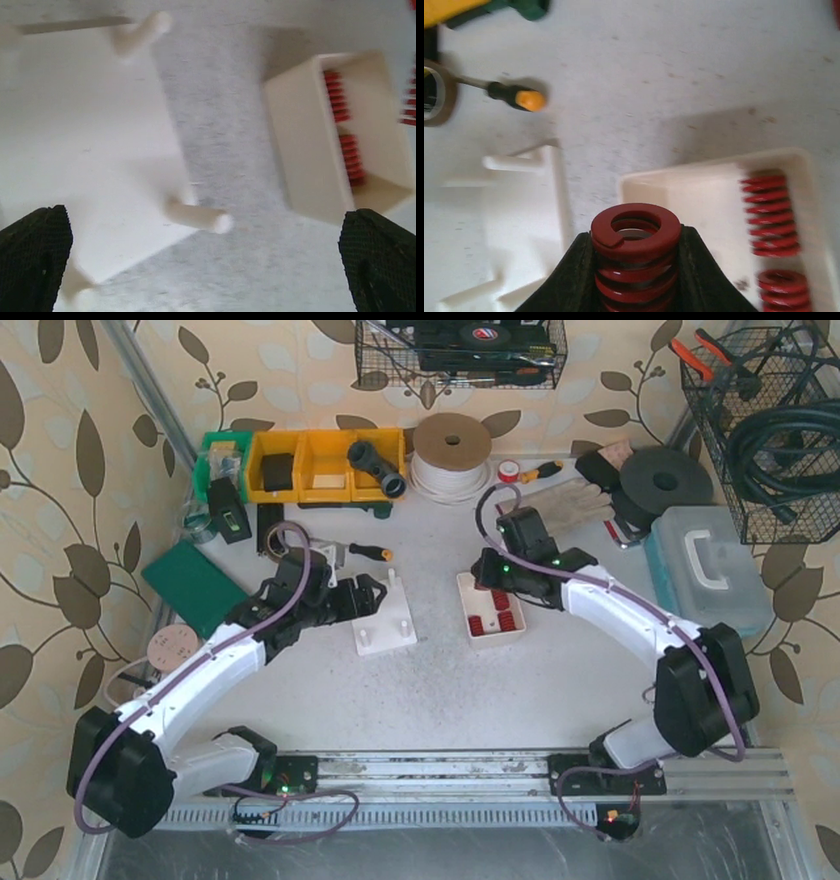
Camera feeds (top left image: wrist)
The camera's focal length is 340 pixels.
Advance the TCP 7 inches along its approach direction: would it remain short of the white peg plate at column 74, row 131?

Nope

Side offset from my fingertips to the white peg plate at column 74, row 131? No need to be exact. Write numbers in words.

Three inches left

